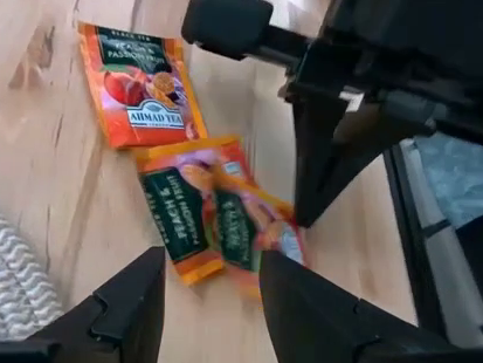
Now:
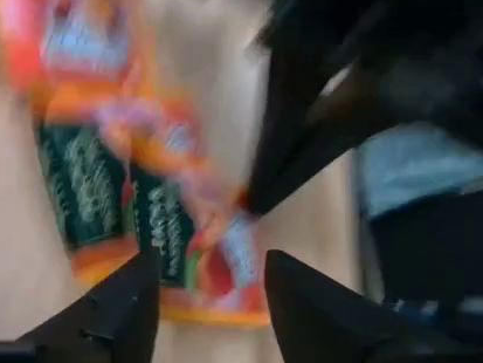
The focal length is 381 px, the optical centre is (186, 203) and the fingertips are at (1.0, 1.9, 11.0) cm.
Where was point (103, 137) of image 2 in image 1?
[182, 176]
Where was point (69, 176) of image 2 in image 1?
[164, 207]
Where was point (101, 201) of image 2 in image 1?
[189, 225]
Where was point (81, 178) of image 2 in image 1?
[172, 208]
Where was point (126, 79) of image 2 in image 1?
[188, 134]
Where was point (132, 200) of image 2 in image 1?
[212, 220]
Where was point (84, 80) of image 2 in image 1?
[160, 140]
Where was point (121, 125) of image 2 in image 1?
[190, 167]
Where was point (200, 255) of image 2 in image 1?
[263, 250]
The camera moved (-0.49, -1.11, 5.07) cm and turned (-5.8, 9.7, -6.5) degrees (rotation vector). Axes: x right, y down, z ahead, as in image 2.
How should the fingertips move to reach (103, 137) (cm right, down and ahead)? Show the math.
In image 1: (182, 176)
Lens distortion: small, but the point shifts too little to triangulate reliably
Depth ≈ 13.3 cm
Right of the camera = (x − centre x) × depth / focal length = (103 − 186) × 13.3 / 381 = -2.9 cm
Down from the camera = (y − centre y) × depth / focal length = (137 − 203) × 13.3 / 381 = -2.3 cm
Offset = (right, down, depth) − fingertips = (-2.9, -2.3, 13.3) − (1.0, 1.9, 11.0) = (-3.9, -4.2, 2.3) cm
Between the fingers? no
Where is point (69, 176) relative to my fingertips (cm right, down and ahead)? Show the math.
In image 1: (164, 207)
Lens distortion: small, but the point shifts too little to triangulate reliably
Depth ≈ 12.1 cm
Right of the camera = (x − centre x) × depth / focal length = (69 − 186) × 12.1 / 381 = -3.7 cm
Down from the camera = (y − centre y) × depth / focal length = (176 − 203) × 12.1 / 381 = -0.9 cm
Offset = (right, down, depth) − fingertips = (-3.7, -0.9, 12.1) − (1.0, 1.9, 11.0) = (-4.7, -2.8, 1.1) cm
Between the fingers? no
